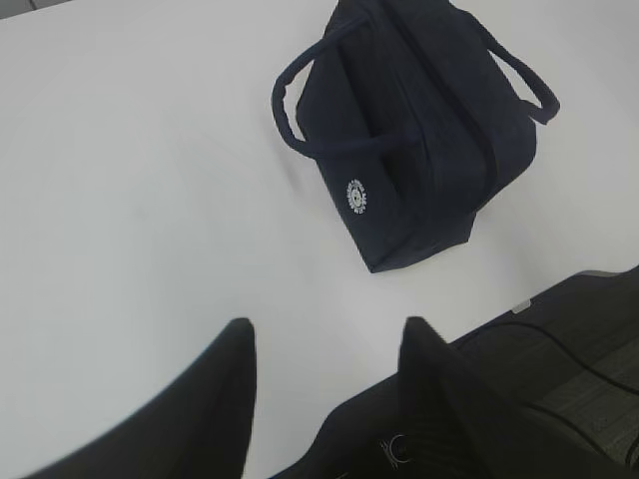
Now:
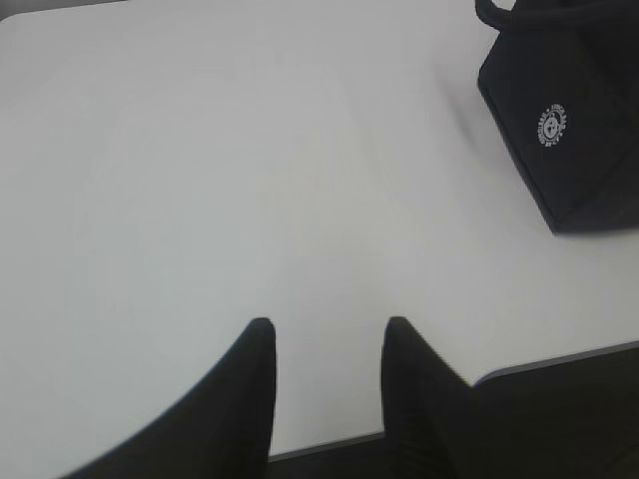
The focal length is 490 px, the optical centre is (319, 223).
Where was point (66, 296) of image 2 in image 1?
out of view
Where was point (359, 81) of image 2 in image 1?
[184, 131]
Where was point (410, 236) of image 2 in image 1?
[262, 296]
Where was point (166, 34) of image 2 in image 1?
out of view
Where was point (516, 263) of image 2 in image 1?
[347, 301]
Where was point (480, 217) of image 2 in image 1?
[315, 263]
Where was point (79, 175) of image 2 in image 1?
out of view
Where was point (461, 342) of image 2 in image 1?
[315, 384]
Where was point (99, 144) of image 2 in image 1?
out of view
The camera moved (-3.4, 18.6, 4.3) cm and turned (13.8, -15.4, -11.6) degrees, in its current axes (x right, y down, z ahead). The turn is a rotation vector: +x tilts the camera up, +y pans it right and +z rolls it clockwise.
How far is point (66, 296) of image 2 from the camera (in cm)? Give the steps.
Match in image 1: out of view, so can't triangulate
Estimated depth ≈ 41.5 cm
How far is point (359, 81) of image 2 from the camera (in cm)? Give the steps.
Match in image 1: (184, 131)
Lens distortion: small
With the camera's turn undone = (184, 131) rotated by (-13.8, 15.4, 11.6) degrees = (328, 240)
Disparity in y = 240 - 81 = 159 px
Pixels from centre = 240 - 223 = 17 px
Depth = (focal length · move down - pixels from centre · move ahead) / disparity = (490 · 18.6 - 17 · 4.3) / 159 = (9114 - 73.1) / 159 = 9040.9 / 159 = 56.9 cm
